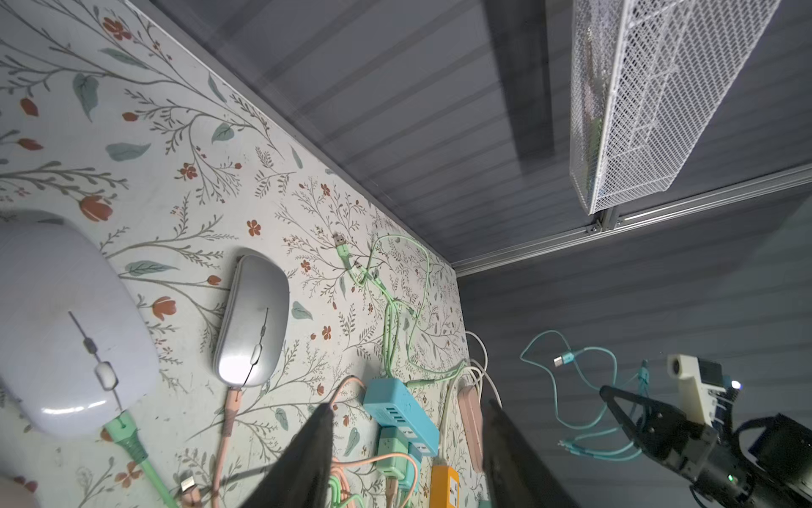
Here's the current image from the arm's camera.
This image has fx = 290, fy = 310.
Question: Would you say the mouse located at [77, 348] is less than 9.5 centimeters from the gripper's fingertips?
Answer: No

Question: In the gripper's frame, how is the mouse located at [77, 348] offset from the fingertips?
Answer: 17.8 centimeters to the left; 2.4 centimeters down; 5.3 centimeters forward

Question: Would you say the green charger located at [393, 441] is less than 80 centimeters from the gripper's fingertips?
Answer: Yes

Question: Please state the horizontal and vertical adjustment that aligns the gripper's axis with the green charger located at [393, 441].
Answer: 1.6 centimeters to the left; 28.2 centimeters down

